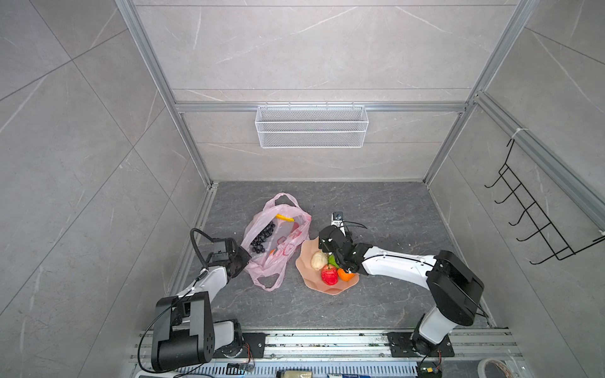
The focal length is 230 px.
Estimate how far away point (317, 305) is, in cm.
83.4
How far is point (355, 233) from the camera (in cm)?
103.0
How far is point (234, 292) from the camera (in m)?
0.868
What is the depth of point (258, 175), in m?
1.253
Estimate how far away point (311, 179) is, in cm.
125.6
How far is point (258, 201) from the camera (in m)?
1.149
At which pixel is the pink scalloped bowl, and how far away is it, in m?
(312, 277), 0.874 m
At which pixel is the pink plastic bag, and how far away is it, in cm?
(276, 231), 103.6 cm
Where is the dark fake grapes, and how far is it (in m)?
(257, 244), 0.961 m
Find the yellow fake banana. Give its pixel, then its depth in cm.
(291, 219), 104.8 cm
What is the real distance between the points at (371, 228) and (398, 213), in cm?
16.9
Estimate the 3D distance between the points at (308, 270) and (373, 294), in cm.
25.7
